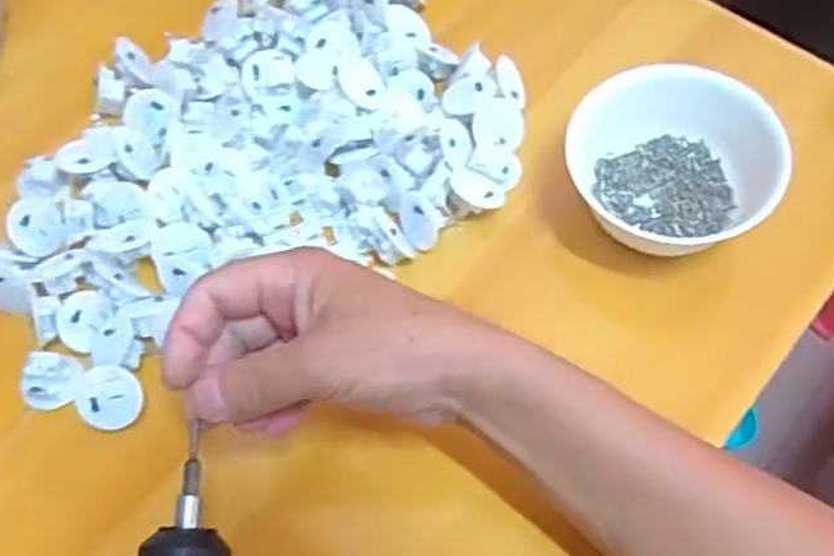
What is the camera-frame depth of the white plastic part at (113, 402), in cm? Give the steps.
Edges: (73, 401), (144, 401)
Physical size across the view ≈ 3.7 cm
Size in the image = 144 - 73 = 71 px
Focal length ≈ 780 px
Depth = focal length * physical size / size in the image = 780 * 3.7 / 71 = 40.6 cm
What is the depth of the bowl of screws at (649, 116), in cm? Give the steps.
Edges: (565, 160), (793, 161)
Physical size across the view ≈ 12.9 cm
Size in the image = sqrt((793 - 565)^2 + (161 - 160)^2) = 228 px
Depth = focal length * physical size / size in the image = 780 * 12.9 / 228 = 44.1 cm
